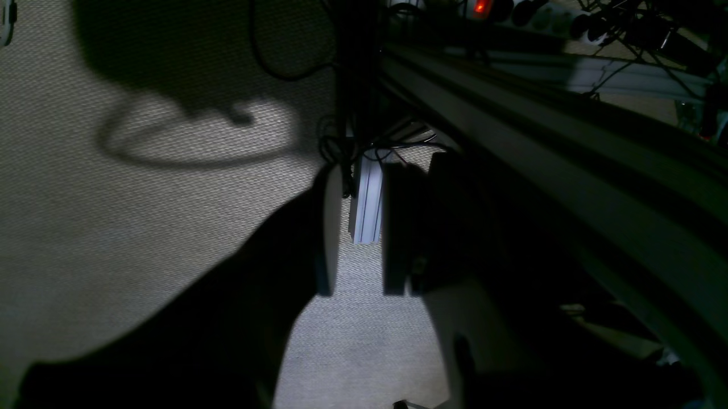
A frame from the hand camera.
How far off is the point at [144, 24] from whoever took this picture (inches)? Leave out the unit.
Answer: 17.9
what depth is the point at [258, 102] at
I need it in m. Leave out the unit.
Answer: 0.536
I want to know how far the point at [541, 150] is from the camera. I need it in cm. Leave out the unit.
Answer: 15.8
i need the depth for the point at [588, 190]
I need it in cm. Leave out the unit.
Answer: 13.7
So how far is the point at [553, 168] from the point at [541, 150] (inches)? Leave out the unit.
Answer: 0.5
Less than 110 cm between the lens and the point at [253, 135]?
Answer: Yes.
